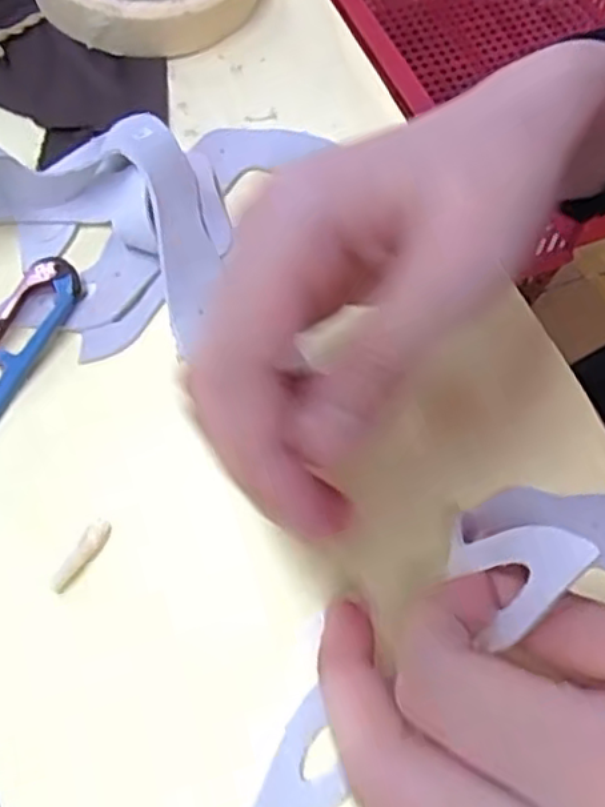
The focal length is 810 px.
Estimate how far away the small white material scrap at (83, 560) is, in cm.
22.8
